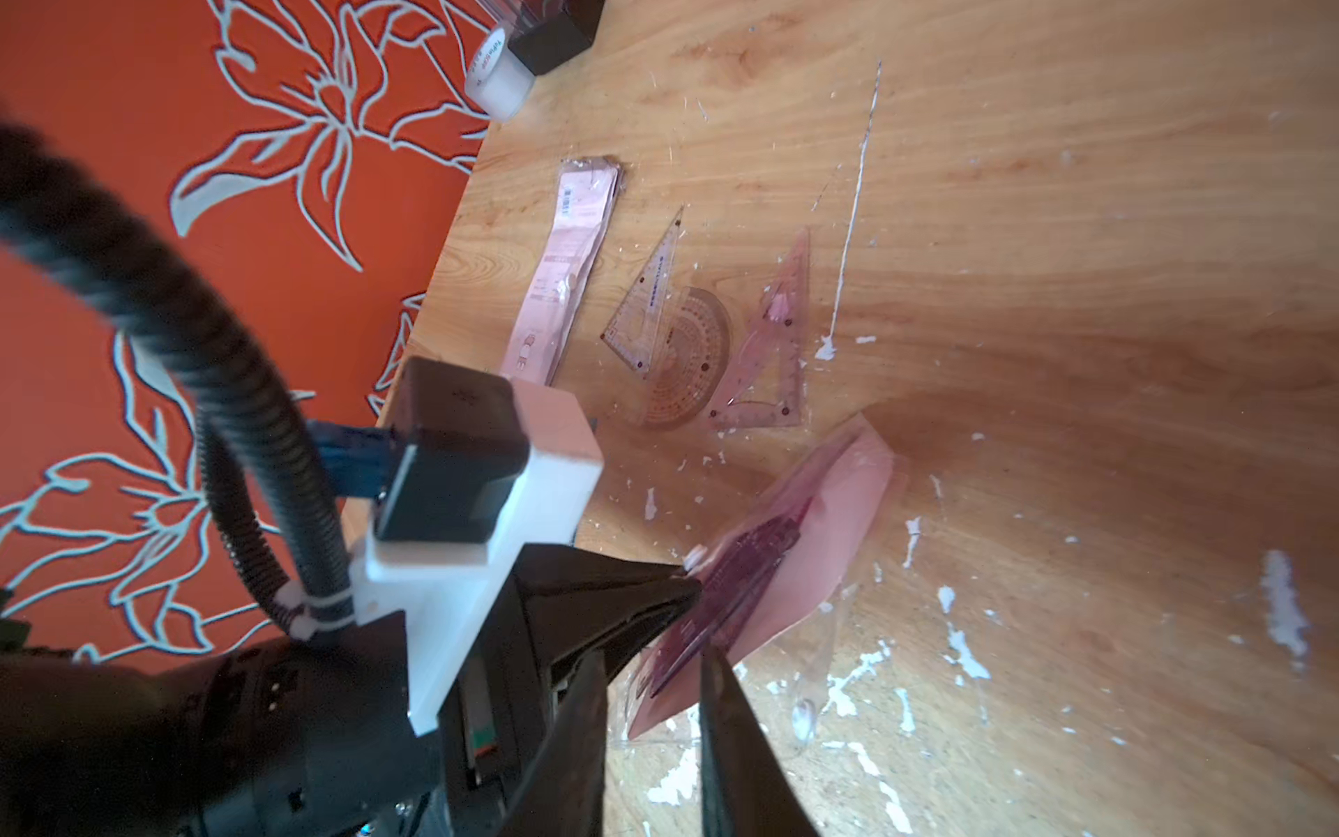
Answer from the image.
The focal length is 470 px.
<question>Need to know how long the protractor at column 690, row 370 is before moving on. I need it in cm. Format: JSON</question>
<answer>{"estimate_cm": 9.0}</answer>
